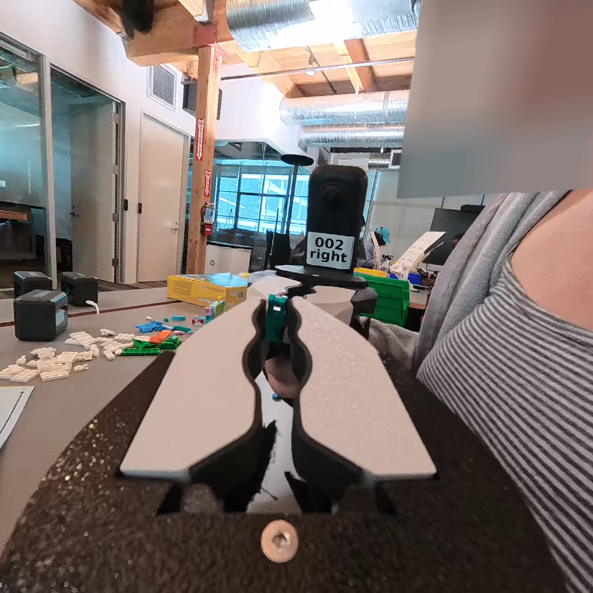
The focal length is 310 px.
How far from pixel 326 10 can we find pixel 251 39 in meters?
0.804

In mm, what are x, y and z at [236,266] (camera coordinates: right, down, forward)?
(-980, -432, 4979)

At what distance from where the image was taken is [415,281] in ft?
8.623

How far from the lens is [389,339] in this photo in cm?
34.1

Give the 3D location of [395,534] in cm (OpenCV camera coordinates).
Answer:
(1.6, 3.8, 4.8)

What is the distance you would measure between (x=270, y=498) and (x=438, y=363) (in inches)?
6.26

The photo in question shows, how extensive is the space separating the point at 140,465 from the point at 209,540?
0.076 feet

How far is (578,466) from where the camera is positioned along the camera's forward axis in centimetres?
13.4

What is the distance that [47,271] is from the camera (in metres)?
3.605

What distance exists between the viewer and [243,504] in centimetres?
20.3

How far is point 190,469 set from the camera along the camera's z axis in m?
0.059

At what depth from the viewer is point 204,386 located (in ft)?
0.261

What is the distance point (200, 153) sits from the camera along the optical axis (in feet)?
12.553

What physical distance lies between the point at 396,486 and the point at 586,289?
0.599 ft

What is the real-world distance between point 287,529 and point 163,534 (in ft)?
0.065

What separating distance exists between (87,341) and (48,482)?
1.481ft

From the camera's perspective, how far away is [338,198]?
251 millimetres

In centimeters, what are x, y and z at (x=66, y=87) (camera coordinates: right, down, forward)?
(-270.7, -242.0, 373.9)
